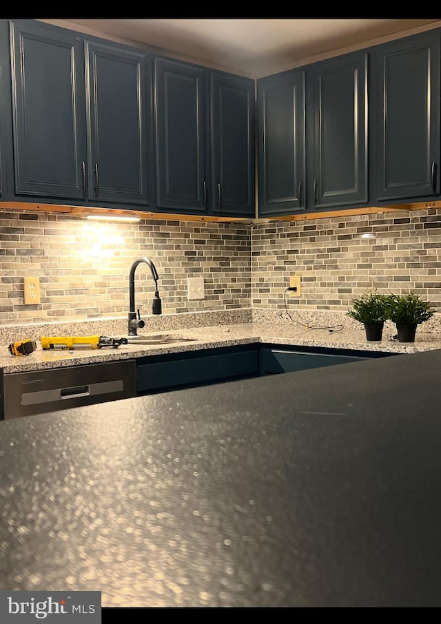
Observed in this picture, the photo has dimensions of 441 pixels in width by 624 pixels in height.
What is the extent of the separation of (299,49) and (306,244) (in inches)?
47.8

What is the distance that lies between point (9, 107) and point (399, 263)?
89.6 inches

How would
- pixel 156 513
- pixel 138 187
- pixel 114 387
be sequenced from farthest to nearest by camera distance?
pixel 138 187
pixel 114 387
pixel 156 513

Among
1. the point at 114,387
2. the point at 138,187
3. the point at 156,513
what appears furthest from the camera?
the point at 138,187

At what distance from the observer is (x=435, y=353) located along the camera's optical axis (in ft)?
3.07

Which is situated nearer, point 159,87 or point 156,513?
point 156,513

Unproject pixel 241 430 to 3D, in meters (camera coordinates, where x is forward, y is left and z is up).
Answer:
(0.49, -0.02, -0.09)

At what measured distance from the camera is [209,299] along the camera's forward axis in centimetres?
432

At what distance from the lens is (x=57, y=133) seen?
124 inches

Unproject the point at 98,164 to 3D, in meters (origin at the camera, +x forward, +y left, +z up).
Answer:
(3.30, 0.63, 0.76)

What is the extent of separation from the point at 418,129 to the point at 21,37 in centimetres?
202

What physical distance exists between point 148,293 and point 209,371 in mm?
798

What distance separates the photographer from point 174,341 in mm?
3631

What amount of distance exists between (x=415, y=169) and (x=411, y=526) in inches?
131

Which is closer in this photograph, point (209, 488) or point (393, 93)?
point (209, 488)

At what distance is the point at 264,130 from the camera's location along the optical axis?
4.06 meters

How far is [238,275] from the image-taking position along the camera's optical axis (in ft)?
14.8

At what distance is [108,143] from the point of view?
3.35 meters

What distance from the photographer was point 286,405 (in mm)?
578

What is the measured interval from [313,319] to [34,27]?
234 centimetres

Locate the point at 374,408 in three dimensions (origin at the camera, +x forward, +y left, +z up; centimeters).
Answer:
(55, -13, -8)

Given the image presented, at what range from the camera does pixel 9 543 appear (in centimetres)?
28

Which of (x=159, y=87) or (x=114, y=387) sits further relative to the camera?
(x=159, y=87)
